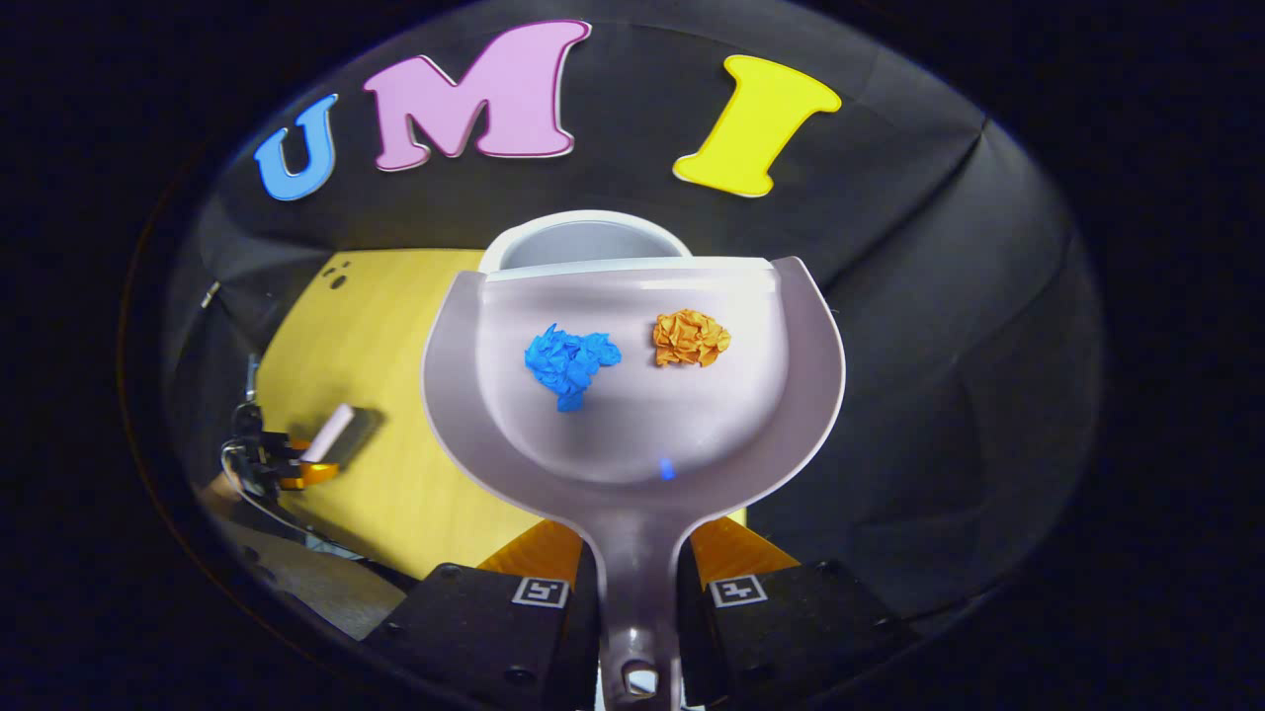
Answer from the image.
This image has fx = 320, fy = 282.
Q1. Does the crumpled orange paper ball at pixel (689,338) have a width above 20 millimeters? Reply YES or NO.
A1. YES

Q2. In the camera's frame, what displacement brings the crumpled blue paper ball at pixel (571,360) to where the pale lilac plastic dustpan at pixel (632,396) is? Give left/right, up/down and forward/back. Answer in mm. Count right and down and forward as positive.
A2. +33, +22, -2

